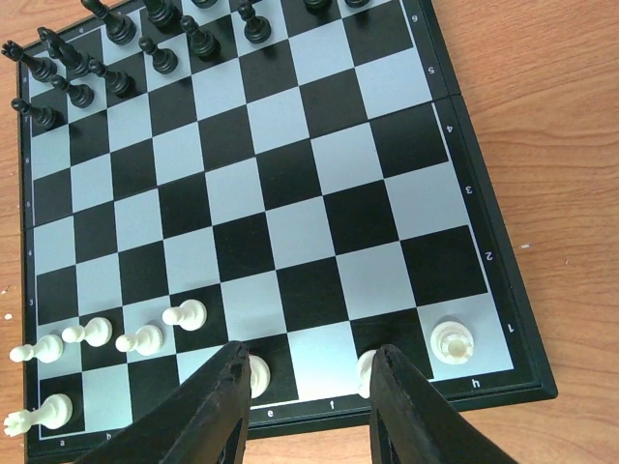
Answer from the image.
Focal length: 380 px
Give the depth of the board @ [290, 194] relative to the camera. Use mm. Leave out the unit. 198
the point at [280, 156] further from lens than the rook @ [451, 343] Yes
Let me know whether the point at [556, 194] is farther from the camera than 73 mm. Yes
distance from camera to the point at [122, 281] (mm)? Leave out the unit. 217
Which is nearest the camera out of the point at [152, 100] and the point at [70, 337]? point at [70, 337]
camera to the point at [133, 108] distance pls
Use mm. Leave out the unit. 237
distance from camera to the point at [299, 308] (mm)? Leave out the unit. 186
